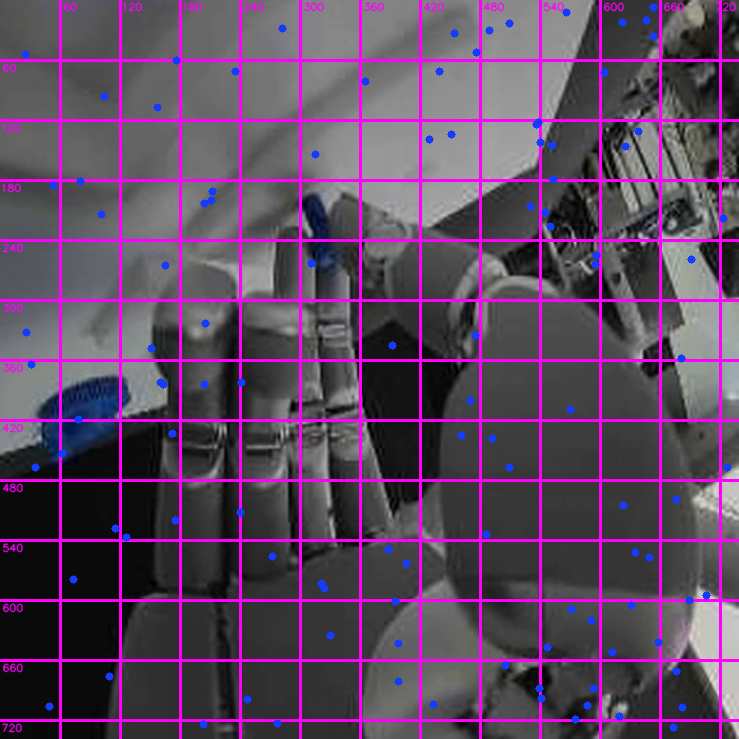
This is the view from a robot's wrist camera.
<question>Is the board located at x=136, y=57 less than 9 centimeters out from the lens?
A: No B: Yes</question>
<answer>B</answer>
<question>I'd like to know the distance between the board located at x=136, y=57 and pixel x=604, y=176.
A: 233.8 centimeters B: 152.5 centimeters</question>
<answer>B</answer>
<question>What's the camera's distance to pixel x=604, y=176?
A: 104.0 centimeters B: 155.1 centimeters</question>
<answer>A</answer>
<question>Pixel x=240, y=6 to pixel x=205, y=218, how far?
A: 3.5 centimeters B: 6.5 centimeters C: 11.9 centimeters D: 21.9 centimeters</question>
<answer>B</answer>
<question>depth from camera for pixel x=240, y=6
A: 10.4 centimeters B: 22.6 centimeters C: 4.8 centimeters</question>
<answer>C</answer>
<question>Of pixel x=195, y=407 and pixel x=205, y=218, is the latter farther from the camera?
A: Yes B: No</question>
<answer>A</answer>
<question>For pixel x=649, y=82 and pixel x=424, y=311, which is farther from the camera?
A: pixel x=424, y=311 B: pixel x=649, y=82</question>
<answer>B</answer>
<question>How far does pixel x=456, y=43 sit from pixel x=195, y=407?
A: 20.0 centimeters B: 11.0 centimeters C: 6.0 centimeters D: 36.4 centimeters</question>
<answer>B</answer>
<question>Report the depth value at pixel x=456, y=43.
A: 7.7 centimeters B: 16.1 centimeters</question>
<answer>A</answer>
